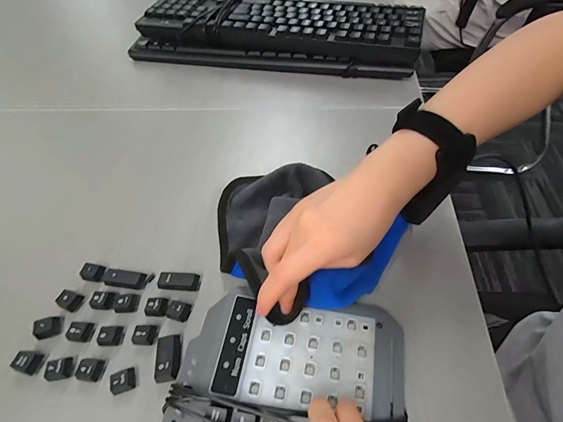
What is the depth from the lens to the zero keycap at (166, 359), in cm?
27.0
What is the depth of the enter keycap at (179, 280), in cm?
30.6
